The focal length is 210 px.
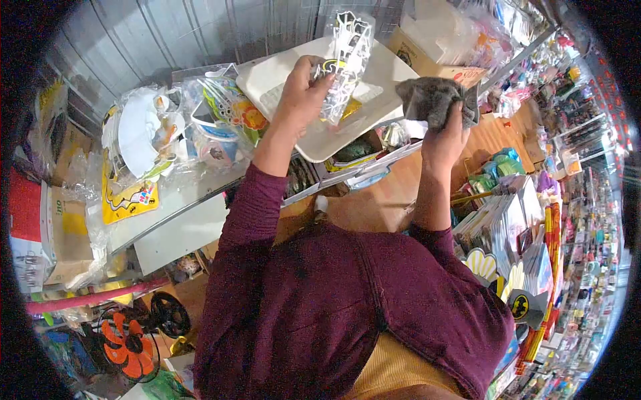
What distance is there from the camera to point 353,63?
25.0 cm

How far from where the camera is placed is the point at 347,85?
26.2 centimetres

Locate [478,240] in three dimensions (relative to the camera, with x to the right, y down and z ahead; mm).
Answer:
(558, 136, 576)

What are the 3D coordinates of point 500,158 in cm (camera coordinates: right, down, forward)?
(169.5, -42.5, 138.2)

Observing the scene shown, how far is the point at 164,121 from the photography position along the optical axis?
24.3 cm

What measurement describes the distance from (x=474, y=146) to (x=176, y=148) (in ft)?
8.49

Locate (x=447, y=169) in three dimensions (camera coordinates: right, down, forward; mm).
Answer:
(189, -51, 269)

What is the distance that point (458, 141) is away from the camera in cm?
23.7

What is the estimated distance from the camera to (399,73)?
0.41m

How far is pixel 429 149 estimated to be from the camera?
0.915ft

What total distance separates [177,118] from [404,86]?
1.259 ft

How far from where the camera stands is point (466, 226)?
0.71m

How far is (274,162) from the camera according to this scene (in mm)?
259

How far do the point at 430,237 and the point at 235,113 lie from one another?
16.01 inches

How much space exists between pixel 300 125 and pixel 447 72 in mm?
398

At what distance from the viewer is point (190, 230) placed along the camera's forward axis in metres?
0.74
